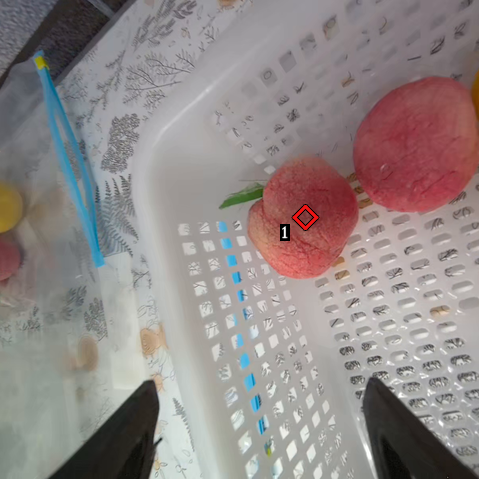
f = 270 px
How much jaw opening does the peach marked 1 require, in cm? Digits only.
5.6

